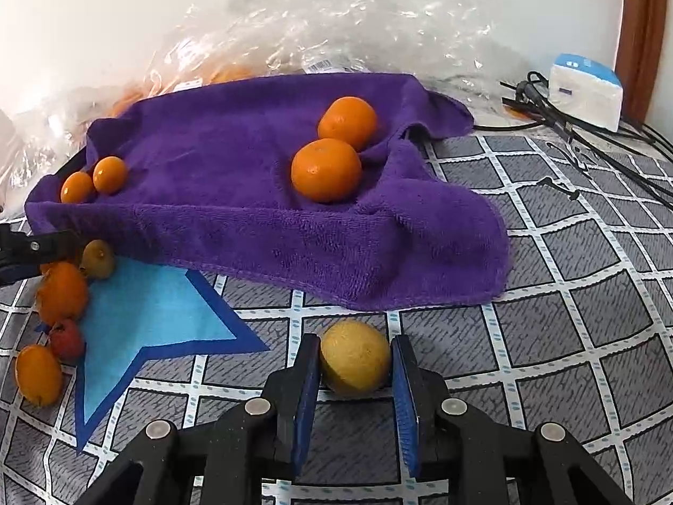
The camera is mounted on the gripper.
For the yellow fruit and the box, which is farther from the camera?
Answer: The box
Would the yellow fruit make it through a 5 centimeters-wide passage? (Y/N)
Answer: Y
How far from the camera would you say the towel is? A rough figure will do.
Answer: 13 centimeters
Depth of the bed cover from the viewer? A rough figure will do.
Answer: 12 centimeters
